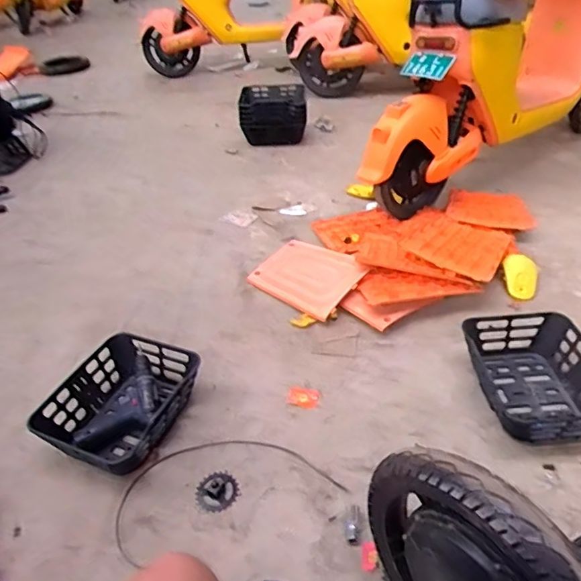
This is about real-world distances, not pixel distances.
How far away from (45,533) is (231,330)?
639 millimetres

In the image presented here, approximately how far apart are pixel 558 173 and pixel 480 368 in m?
1.277

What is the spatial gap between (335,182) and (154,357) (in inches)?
46.94

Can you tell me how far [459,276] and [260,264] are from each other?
0.601 m

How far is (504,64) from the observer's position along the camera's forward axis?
1619 millimetres

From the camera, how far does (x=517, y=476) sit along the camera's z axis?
1.017 meters

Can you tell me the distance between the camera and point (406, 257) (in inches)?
58.73

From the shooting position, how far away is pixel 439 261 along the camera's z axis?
1416mm

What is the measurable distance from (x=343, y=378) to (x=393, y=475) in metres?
0.553

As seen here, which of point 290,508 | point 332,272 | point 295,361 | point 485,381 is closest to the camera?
point 290,508

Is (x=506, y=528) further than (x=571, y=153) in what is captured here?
No

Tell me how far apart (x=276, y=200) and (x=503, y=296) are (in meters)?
0.927

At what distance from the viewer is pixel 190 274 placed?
5.278 ft

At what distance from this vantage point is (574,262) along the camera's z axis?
5.112 feet

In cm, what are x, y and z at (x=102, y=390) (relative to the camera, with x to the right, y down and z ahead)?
(-45.8, 24.5, 122.8)

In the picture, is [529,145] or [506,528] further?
[529,145]

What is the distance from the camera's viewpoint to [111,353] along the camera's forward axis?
4.154 ft

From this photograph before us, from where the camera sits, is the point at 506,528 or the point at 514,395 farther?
the point at 514,395

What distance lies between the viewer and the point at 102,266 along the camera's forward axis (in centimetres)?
165.8

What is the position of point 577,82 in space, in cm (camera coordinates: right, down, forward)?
(112.7, -81.9, 197.8)

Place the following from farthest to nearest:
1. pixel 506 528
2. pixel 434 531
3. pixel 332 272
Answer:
pixel 332 272, pixel 434 531, pixel 506 528

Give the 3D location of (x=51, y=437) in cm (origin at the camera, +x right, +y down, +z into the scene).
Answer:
(-50.7, 31.2, 106.6)

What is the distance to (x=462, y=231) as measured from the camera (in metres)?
1.591
